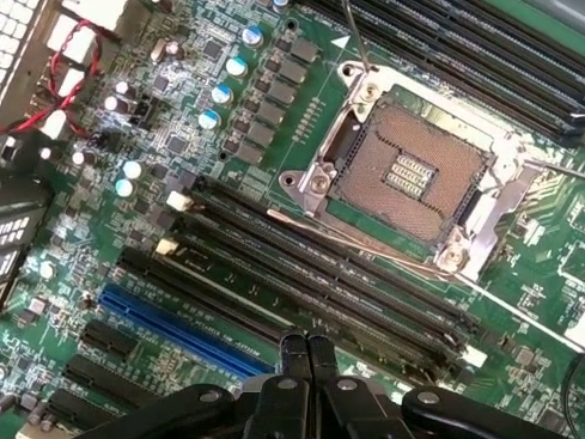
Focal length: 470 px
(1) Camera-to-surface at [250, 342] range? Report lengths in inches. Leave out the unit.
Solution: 9.0
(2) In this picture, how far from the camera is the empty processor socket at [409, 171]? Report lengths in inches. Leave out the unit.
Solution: 8.6
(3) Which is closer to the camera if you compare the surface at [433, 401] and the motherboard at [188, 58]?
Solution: surface at [433, 401]
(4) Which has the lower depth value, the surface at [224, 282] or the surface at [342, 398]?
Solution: surface at [342, 398]
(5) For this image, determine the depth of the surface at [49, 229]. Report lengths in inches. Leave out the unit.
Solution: 8.7
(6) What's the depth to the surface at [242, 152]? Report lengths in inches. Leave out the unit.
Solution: 8.3
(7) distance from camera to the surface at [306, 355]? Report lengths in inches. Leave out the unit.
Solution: 5.3
